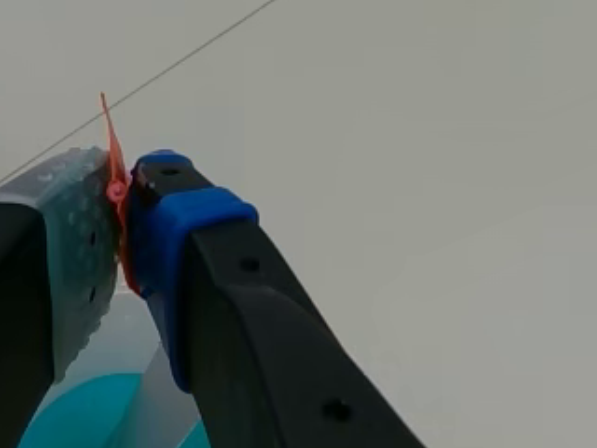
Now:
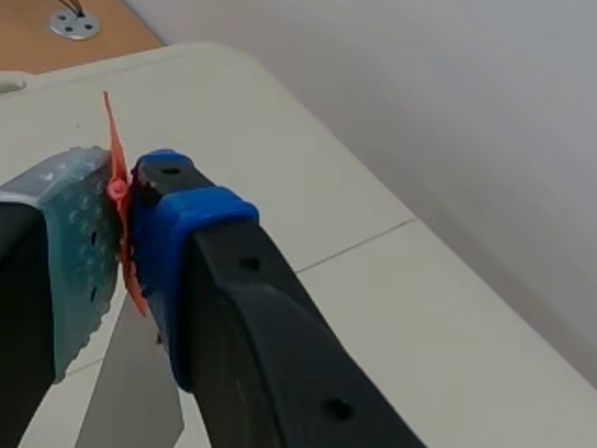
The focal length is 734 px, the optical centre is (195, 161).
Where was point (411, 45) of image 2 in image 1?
out of view
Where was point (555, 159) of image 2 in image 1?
out of view
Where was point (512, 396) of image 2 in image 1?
out of view
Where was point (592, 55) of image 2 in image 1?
out of view
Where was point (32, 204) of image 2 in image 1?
on the gripper
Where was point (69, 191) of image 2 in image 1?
on the gripper
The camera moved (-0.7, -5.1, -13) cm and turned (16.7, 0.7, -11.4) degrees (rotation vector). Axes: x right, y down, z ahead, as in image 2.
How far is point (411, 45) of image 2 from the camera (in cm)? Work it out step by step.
Same point in image 1: out of view, so can't triangulate
Depth ~ 71.3 cm
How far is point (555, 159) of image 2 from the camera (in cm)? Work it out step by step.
Same point in image 1: out of view, so can't triangulate
Depth ~ 62.1 cm
